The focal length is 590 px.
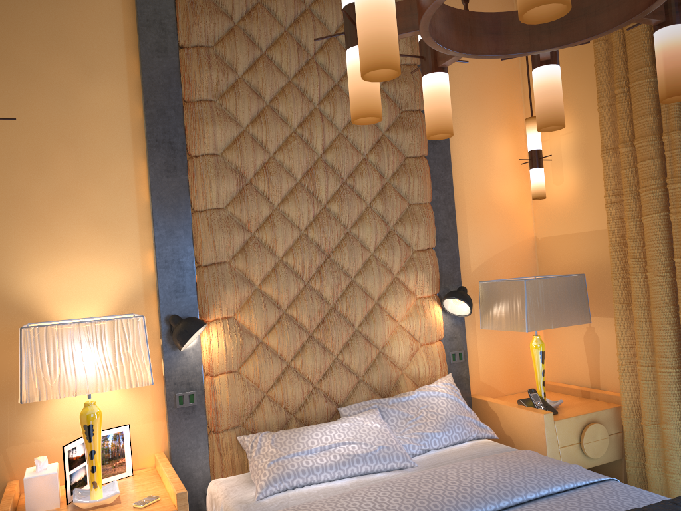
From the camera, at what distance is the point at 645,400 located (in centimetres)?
320

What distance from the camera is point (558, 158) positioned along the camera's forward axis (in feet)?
12.9

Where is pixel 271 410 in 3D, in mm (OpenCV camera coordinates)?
(-379, 775, 3214)

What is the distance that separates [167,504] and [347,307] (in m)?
1.44

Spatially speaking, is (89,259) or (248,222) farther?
(248,222)

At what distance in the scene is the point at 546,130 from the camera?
6.43 feet

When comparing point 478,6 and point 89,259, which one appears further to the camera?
point 478,6

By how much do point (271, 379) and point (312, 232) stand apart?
86cm

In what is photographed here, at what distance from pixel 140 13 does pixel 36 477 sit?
230 centimetres

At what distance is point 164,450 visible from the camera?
3064mm

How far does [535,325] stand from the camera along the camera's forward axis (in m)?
3.33

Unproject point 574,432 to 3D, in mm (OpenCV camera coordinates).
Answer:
(1316, 924, 3320)

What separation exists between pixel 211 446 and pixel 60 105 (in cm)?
190

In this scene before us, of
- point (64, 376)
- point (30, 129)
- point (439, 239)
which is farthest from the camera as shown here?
point (439, 239)

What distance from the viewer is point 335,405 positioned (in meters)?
3.40

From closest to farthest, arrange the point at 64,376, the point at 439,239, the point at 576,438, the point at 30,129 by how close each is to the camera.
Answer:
1. the point at 64,376
2. the point at 30,129
3. the point at 576,438
4. the point at 439,239

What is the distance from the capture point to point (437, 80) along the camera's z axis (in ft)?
6.13

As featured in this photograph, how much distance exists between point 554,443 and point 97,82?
10.2 feet

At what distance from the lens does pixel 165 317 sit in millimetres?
3048

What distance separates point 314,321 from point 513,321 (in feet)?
3.77

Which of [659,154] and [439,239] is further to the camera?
[439,239]

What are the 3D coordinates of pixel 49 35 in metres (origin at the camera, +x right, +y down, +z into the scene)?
(-1.45, -1.16, 2.94)

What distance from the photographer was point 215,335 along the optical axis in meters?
3.11
